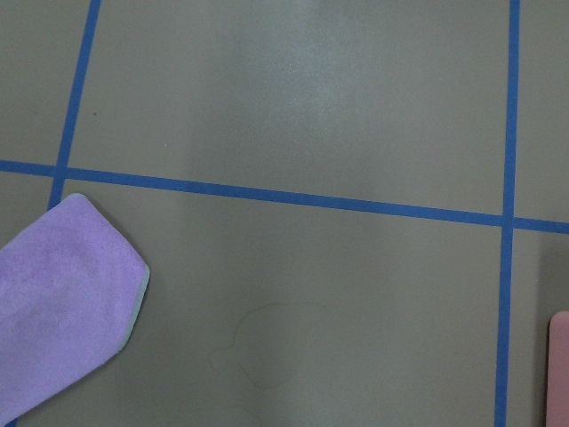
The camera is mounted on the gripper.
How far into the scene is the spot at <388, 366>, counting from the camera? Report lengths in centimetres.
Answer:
Its depth is about 34.8 cm.
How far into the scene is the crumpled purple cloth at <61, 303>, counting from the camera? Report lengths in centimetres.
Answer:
Its depth is about 32.4 cm.
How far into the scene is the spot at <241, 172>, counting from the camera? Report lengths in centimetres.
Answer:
Its depth is about 36.9 cm.
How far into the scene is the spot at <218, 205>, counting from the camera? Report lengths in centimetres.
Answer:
Its depth is about 36.5 cm.
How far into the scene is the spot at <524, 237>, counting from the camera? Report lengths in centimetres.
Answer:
Its depth is about 36.5 cm.
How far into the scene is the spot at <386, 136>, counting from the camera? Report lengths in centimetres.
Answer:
Its depth is about 37.6 cm.
